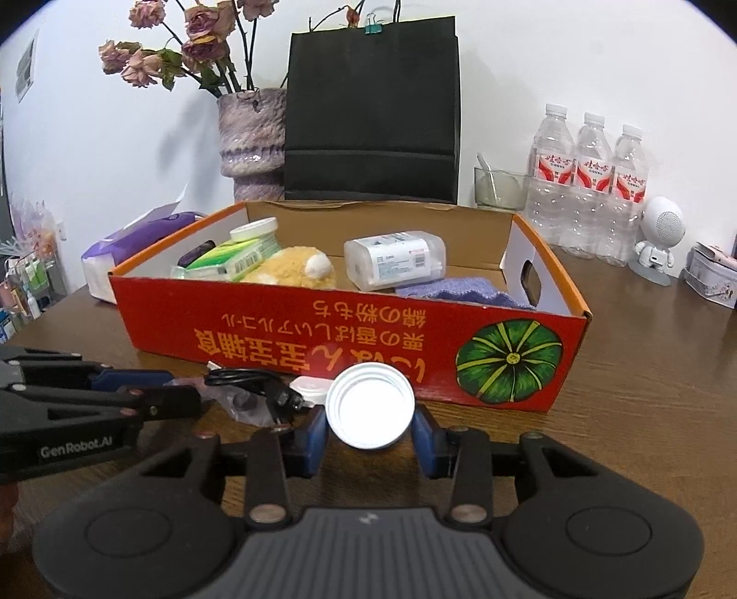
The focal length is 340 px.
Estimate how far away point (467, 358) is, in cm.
17.8
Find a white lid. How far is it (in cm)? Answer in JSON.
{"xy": [370, 404], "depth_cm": 14.3}
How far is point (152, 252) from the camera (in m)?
0.25
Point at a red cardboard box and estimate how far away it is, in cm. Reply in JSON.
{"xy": [258, 336], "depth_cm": 20.0}
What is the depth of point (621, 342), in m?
0.26
